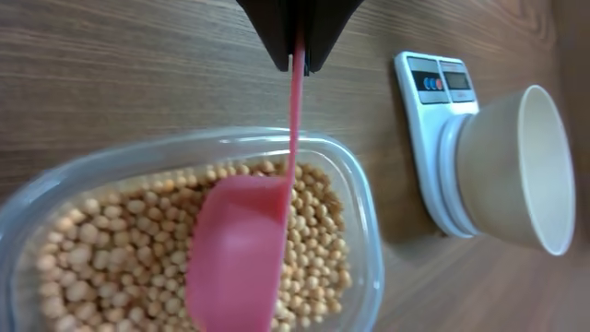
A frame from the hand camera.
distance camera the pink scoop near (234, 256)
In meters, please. About 0.112 metres.
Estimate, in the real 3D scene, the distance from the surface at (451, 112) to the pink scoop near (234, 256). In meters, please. The distance is about 0.327 metres.
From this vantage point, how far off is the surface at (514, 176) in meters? Somewhere near 0.246 metres.
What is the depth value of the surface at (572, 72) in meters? I'd estimate 0.839 metres.
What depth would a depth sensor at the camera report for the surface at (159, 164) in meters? 0.111 metres.
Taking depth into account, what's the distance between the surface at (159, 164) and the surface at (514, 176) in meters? My estimate is 0.269 metres.
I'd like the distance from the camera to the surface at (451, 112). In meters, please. Close to 0.349 metres.
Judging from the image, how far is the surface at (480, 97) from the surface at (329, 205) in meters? Close to 0.422 metres.
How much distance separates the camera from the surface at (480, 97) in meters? Roughly 0.466 metres from the viewpoint.
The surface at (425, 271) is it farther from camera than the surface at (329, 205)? yes
